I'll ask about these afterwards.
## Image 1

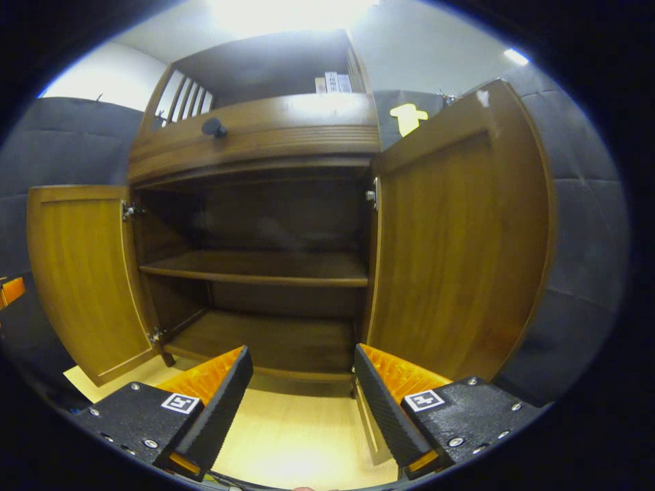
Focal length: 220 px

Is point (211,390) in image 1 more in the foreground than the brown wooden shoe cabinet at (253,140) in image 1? Yes
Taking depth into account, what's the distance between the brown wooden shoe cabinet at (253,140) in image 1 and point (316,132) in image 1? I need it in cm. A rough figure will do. 11 cm
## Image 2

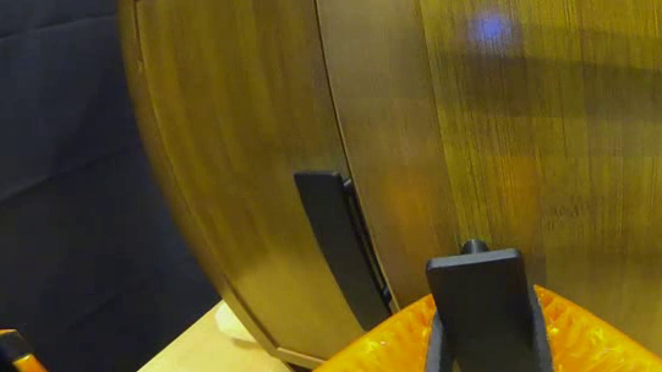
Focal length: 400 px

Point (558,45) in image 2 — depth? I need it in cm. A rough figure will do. 12 cm
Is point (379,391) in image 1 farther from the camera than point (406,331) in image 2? No
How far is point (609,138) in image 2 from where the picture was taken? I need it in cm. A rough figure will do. 13 cm
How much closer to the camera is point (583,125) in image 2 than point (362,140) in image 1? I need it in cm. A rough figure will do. 18 cm
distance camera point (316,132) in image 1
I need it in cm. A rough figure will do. 31 cm
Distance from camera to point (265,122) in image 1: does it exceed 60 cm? No
